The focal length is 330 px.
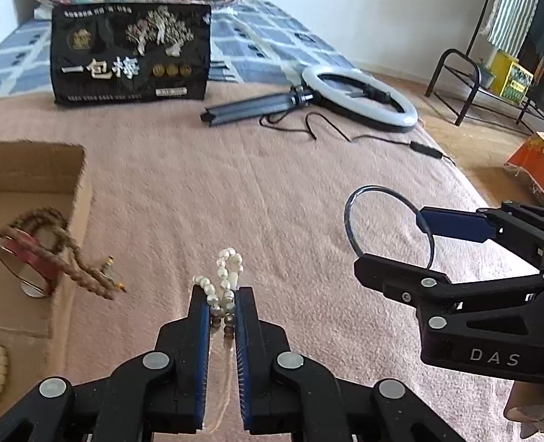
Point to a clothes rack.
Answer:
[541, 12]

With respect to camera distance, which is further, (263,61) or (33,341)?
(263,61)

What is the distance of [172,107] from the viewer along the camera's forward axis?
45.2 centimetres

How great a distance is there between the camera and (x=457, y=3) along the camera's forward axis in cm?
160.4

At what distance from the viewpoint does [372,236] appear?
36.8cm

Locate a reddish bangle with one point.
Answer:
(29, 261)

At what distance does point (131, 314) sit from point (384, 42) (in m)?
2.071

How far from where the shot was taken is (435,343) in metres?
0.108

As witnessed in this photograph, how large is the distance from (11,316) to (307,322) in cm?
24.8

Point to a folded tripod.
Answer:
(360, 95)

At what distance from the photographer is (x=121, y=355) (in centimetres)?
21.4

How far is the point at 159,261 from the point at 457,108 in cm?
217.8

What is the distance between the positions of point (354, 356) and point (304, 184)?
214mm

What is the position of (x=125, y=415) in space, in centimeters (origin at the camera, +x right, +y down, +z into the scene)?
(-2.7, 3.9, 5.2)

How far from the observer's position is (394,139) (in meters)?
0.553

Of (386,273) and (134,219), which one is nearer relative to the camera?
(386,273)

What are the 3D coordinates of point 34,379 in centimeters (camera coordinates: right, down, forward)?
(-16.4, 11.8, 17.1)

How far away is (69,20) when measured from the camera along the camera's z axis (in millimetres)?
328

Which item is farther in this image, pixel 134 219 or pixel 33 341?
pixel 134 219

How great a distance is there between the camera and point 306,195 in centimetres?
38.9
